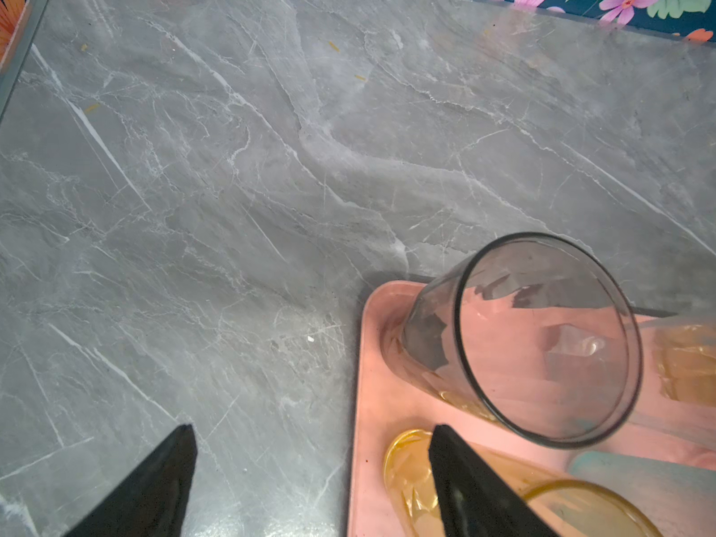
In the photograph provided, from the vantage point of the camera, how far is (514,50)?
0.390 meters

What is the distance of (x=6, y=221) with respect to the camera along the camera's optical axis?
8.47 inches

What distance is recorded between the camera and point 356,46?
34.1 centimetres

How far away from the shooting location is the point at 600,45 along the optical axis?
42.2 cm

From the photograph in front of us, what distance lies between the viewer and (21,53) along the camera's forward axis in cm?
25.3

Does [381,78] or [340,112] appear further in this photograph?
[381,78]

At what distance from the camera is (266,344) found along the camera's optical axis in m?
0.243

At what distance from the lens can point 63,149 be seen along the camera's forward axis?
24.0cm

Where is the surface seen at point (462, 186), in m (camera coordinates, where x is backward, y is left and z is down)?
(-0.325, -0.103, -0.078)

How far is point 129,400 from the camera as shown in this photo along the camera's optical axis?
0.684 feet

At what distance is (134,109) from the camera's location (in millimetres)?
264

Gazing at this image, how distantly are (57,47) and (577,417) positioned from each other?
0.487 metres

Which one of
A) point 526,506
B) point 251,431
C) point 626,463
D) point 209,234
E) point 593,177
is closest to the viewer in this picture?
point 526,506

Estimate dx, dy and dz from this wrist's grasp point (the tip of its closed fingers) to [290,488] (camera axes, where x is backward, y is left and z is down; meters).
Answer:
(-0.130, 0.038, 0.105)

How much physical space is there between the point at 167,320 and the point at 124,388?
5.6 cm

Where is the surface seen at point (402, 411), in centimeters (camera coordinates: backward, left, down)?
(-25.3, -3.4, 10.9)

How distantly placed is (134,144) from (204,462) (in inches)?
10.49

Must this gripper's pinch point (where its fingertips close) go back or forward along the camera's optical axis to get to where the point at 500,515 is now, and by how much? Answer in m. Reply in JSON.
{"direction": "back", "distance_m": 0.028}

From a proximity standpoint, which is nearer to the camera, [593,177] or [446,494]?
[446,494]

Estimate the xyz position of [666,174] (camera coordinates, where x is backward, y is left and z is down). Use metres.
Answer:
(-0.389, -0.339, -0.097)

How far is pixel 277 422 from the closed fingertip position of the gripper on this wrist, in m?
0.160

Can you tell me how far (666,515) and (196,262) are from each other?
0.439 m

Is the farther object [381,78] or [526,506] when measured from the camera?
[381,78]

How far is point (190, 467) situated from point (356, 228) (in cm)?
22.8

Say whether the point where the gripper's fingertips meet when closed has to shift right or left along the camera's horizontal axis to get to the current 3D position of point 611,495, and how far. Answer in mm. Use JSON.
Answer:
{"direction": "right", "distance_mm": 107}

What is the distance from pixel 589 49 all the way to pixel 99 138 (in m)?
0.562

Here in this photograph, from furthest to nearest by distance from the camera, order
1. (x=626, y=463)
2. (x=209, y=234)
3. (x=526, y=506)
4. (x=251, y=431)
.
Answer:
1. (x=626, y=463)
2. (x=209, y=234)
3. (x=251, y=431)
4. (x=526, y=506)
